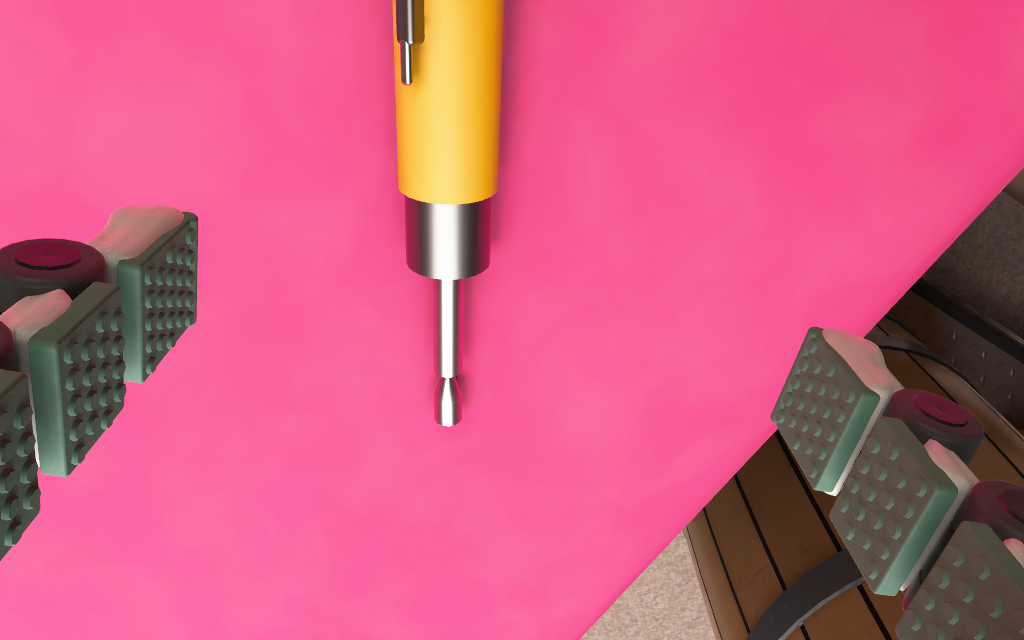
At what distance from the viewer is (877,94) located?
0.277 m

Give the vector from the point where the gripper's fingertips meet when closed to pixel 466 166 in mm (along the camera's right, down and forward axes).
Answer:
(-14, -52, 110)

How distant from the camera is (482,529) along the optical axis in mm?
371

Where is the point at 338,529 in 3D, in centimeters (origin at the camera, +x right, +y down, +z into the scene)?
(-8.3, 10.0, 37.0)

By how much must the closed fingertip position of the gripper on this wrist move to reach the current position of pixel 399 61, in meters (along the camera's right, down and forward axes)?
(-0.035, -0.084, 0.099)

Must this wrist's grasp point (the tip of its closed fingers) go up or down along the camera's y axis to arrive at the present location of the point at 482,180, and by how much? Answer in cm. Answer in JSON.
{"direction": "up", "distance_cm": 4.8}

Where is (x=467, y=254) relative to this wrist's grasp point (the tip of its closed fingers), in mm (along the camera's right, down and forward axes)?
(-15, -24, 129)

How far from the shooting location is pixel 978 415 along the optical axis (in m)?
0.749

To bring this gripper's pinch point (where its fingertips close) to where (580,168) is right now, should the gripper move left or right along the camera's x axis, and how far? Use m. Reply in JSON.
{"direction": "right", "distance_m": 0.027}

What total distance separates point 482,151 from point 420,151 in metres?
0.021

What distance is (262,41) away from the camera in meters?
0.265

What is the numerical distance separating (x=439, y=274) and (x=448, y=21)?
88 millimetres

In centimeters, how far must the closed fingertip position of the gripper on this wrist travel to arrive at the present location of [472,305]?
16.5

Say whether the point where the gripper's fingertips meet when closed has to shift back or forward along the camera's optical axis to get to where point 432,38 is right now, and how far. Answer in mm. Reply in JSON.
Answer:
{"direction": "forward", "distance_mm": 88}

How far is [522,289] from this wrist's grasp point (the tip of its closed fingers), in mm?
162

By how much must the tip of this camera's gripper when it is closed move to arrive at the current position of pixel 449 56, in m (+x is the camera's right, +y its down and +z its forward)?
(-0.018, -0.082, 0.091)

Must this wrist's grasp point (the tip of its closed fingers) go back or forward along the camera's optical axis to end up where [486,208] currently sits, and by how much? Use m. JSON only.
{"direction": "forward", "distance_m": 0.127}

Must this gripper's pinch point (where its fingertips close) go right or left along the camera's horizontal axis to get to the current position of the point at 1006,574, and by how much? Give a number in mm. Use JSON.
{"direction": "right", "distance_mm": 62}

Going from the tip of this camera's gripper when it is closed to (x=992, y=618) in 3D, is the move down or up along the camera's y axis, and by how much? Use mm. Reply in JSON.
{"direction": "down", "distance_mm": 37}

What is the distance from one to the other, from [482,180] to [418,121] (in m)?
0.030
